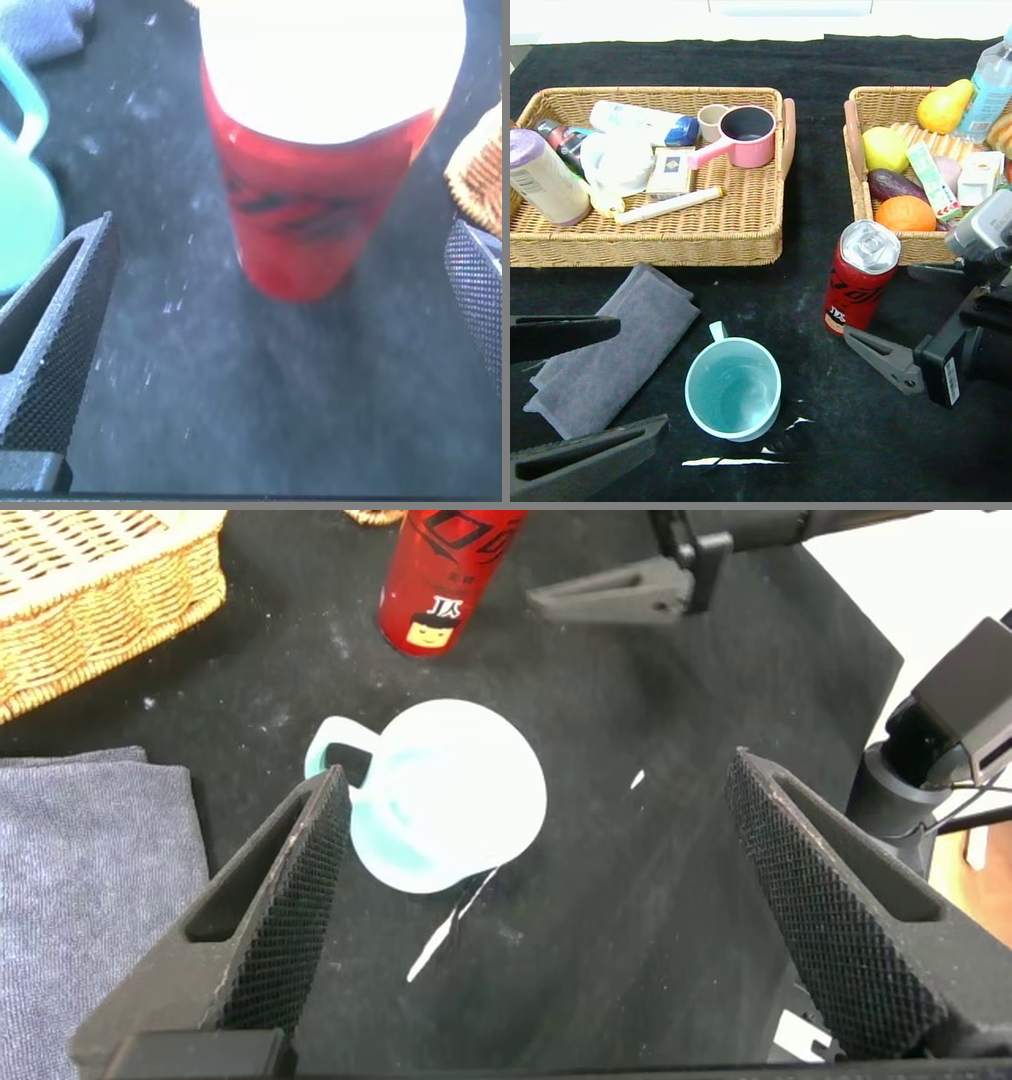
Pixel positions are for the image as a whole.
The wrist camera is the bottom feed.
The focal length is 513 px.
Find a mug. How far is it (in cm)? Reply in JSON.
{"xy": [443, 796], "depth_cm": 21.7}
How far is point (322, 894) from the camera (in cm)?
10.0
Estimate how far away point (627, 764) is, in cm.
39.6
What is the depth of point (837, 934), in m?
0.085
